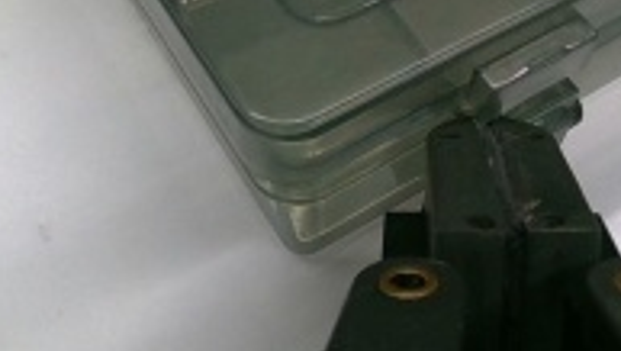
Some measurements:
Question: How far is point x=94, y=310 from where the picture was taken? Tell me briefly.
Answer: From where the picture was taken, point x=94, y=310 is about 12.8 centimetres away.

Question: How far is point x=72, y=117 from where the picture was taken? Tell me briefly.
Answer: From where the picture was taken, point x=72, y=117 is about 14.6 centimetres away.

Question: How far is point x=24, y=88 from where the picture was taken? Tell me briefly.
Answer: From where the picture was taken, point x=24, y=88 is about 14.9 centimetres away.

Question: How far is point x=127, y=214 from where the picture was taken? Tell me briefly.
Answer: From where the picture was taken, point x=127, y=214 is about 13.6 centimetres away.

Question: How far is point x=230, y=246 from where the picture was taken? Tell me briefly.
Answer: From where the picture was taken, point x=230, y=246 is about 13.3 centimetres away.

